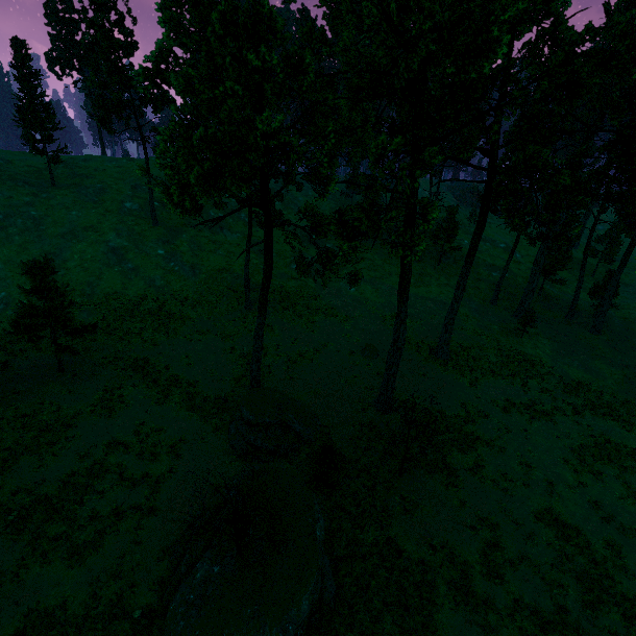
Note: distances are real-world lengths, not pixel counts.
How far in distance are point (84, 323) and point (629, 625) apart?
133 ft

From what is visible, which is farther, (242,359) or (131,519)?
(242,359)

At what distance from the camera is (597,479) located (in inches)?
801

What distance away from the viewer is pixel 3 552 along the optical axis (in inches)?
588

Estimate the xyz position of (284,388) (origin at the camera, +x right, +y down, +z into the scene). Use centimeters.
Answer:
(-271, 564, 2681)

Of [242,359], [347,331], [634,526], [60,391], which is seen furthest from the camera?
[347,331]

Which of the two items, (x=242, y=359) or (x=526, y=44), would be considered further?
(x=242, y=359)

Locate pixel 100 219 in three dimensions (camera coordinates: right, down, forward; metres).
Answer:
(-28.19, -12.79, 43.25)

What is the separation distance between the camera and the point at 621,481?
2032cm

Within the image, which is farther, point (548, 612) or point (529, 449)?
point (529, 449)

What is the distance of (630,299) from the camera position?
47.3 metres

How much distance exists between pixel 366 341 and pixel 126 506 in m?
22.6

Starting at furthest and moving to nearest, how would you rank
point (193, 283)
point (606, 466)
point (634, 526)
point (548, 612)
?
point (193, 283), point (606, 466), point (634, 526), point (548, 612)

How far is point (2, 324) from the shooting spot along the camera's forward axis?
28.9 m

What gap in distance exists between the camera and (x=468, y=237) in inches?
2302

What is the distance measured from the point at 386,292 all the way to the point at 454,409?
1932 centimetres

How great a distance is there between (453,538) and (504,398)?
14415 mm

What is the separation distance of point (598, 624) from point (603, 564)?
9.82 ft

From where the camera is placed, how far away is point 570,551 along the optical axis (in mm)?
16366

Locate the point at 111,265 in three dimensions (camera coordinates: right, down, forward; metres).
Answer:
(-23.68, -6.04, 38.21)

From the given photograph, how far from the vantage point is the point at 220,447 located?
831 inches

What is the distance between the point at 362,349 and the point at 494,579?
18752 mm

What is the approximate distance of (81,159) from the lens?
55.5 metres
